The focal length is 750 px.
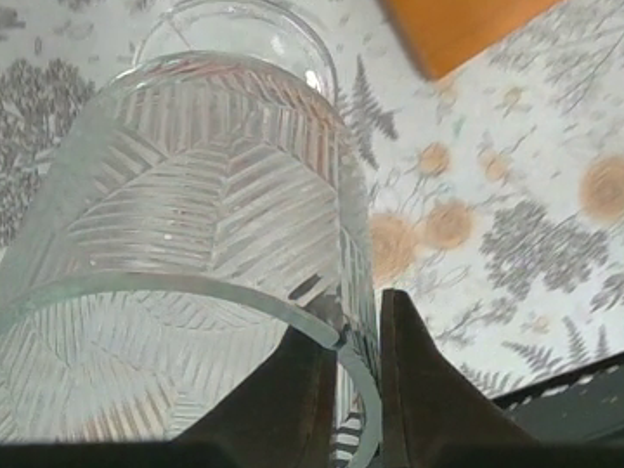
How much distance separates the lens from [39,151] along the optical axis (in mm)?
372

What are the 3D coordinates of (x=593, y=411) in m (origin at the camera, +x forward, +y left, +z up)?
(0.471, -0.183, -0.115)

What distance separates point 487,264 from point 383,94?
0.390 feet

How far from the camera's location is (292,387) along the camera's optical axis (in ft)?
0.31

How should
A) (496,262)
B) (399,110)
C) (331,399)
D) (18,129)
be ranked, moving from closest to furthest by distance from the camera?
(331,399) < (18,129) < (399,110) < (496,262)

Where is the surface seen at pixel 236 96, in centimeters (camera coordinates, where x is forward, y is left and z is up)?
(14.1, 1.4, 2.6)

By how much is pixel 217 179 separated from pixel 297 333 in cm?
2.9

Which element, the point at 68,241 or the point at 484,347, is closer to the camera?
the point at 68,241

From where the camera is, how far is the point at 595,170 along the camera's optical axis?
17.06 inches

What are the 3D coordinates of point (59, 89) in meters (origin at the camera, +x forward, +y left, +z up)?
(0.367, 0.120, 0.070)

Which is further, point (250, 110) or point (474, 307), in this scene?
point (474, 307)

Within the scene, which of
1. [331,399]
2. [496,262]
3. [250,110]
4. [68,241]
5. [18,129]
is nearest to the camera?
[331,399]

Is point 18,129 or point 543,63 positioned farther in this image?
point 543,63

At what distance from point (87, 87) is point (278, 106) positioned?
252 mm

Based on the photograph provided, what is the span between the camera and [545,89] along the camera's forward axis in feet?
1.36

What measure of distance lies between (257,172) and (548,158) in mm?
335

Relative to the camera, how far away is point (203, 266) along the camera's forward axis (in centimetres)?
10.9

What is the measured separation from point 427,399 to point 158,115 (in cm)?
7.5

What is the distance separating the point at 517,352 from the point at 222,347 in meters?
0.33

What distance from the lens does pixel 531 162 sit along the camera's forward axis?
0.42m

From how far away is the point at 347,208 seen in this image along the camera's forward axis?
138 millimetres

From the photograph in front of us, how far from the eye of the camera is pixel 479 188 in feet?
1.38

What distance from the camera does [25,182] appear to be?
1.226 ft
